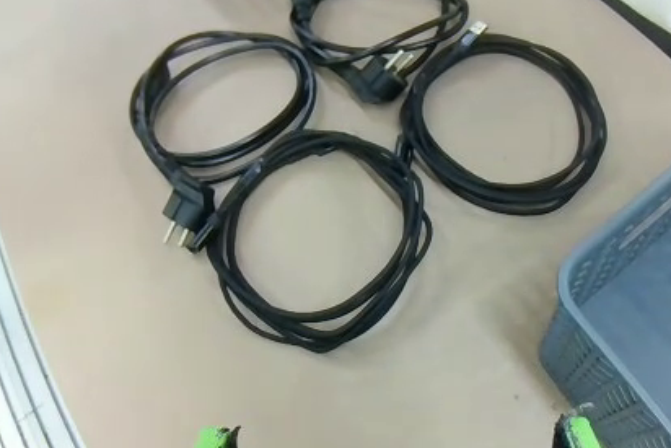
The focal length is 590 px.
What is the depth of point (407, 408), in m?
0.387
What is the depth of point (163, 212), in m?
0.419
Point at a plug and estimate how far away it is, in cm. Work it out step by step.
Pixel: (380, 80)
Endpoints: (376, 102), (388, 58)
Size in the image = sqrt((388 - 376)^2 + (102 - 58)^2) = 46 px
True size ≈ 3.7 cm
Distance from the camera = focal length * true size / size in the image = 590 * 3.7 / 46 = 47.5 cm
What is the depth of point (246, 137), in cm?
46.5
